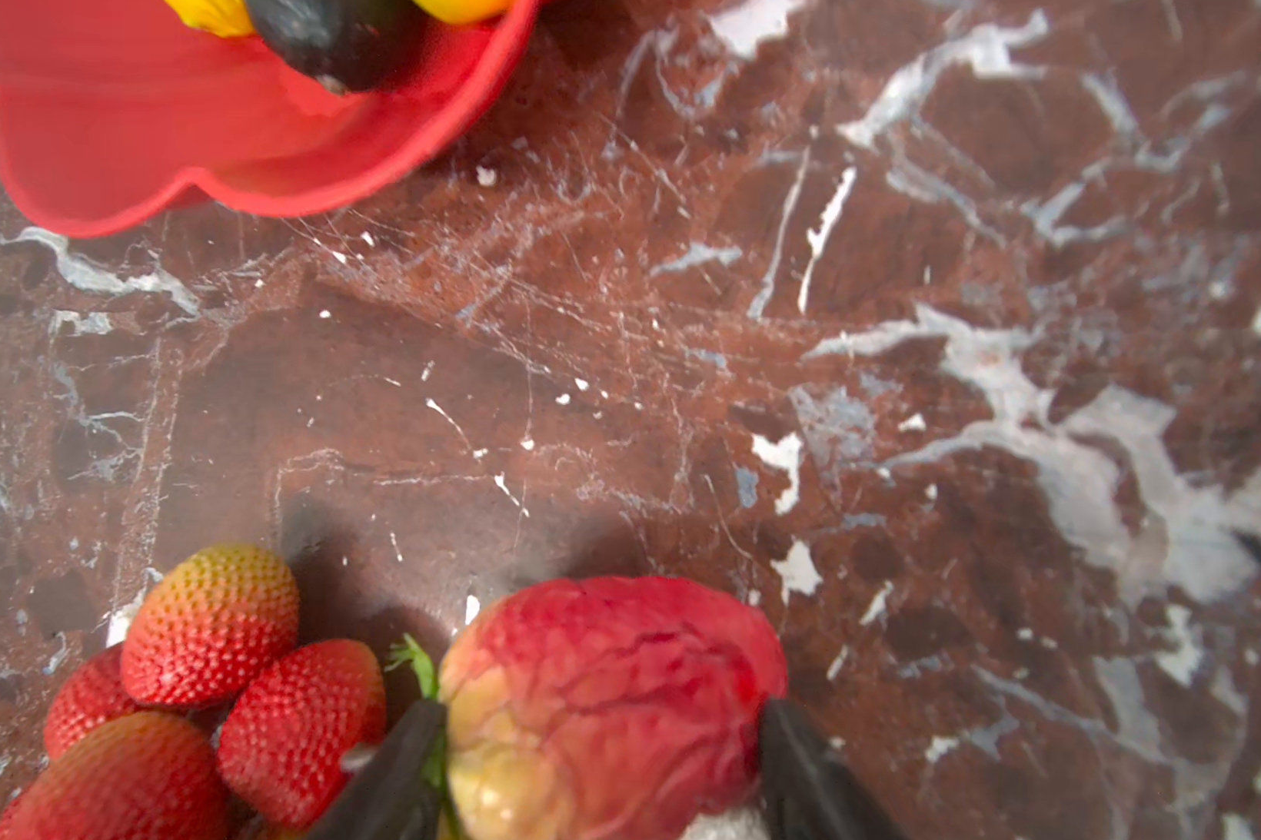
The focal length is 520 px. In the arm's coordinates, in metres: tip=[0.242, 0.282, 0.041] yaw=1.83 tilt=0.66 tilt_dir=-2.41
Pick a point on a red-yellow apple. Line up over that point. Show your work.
Red-yellow apple: at (598, 704)
Going straight down, the gripper lands at: (591, 722)
Error right in the picture ≈ 0.005 m
Error up in the picture ≈ 0.008 m
Picture right, in the arm's axes = (cos(yaw), sin(yaw)) = (cos(1.83), sin(1.83)) = (-0.256, 0.967)
Picture up, in the arm's axes = (-sin(yaw), cos(yaw)) = (-0.967, -0.256)
Move = error right × picture right + error up × picture up = 0.005 × (-0.256, 0.967) + 0.008 × (-0.967, -0.256) = (-0.009, 0.003) m
New position = tip + move = (0.242, 0.282) + (-0.009, 0.003) = (0.233, 0.285) m
Distance to move = √((-0.009)² + 0.003²) = 0.009 m
Lined up to begin with (within 0.02 m)? 0.009 < 0.02, so yes
